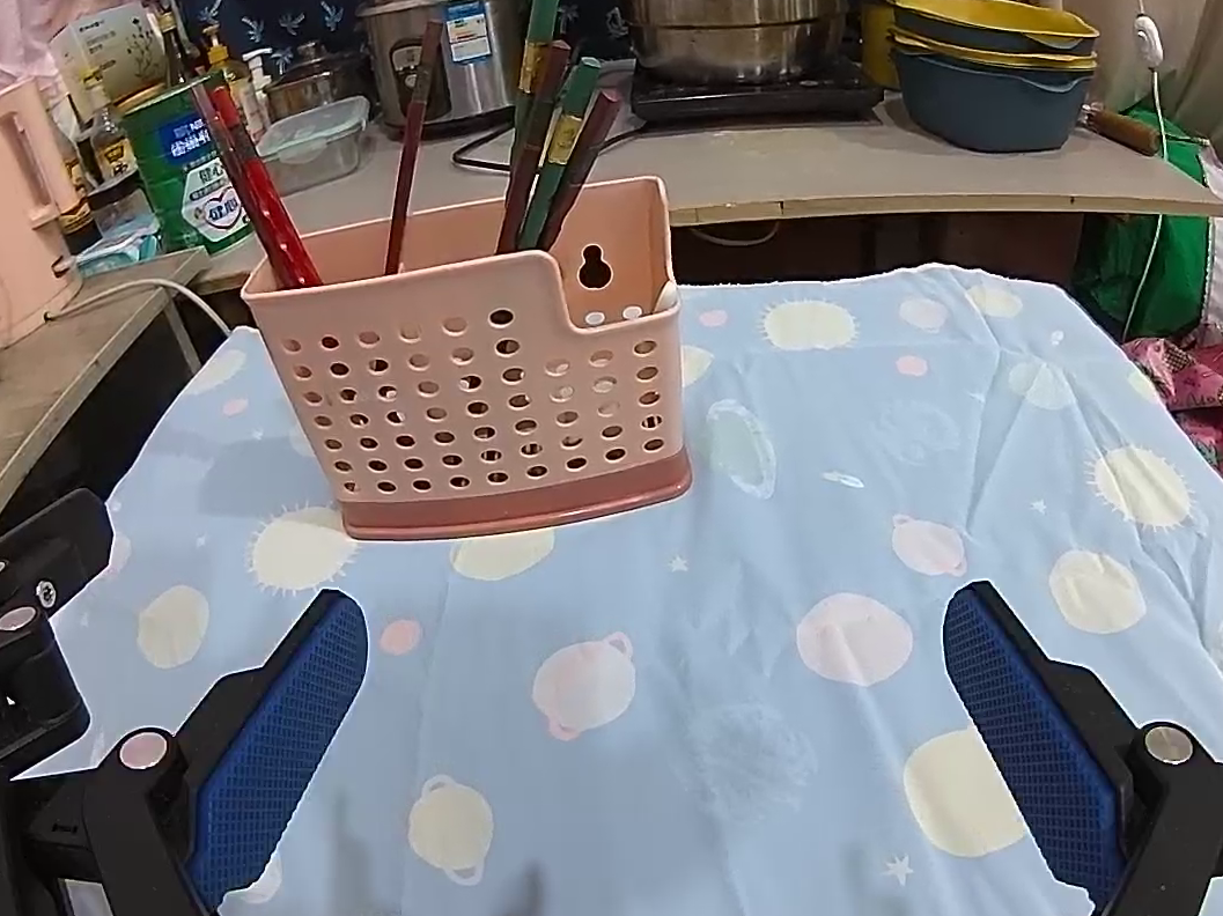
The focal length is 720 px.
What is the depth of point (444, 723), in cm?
26.1
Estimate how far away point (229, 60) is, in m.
0.868
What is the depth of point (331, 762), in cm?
24.5
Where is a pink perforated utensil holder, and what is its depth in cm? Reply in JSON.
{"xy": [463, 394], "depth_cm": 30.2}
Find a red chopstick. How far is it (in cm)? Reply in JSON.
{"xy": [418, 112], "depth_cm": 29.5}
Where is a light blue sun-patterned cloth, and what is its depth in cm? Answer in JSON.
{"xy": [655, 827], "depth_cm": 22.3}
